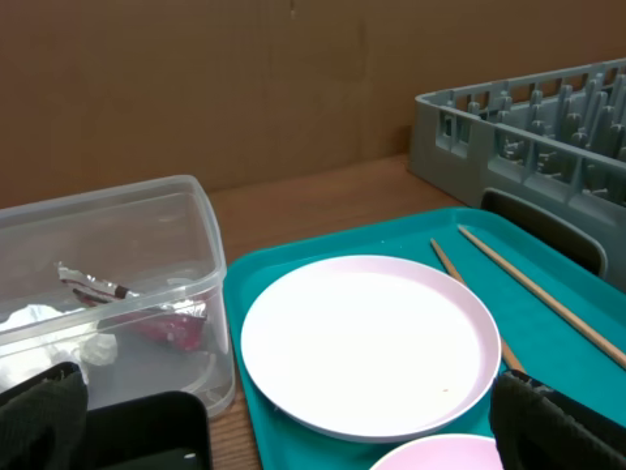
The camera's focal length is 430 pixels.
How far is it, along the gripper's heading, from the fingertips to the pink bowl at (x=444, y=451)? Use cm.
6.6

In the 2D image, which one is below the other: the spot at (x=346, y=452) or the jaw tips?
the spot at (x=346, y=452)

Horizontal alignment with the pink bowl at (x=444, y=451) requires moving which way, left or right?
right

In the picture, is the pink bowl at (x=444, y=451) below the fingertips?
yes

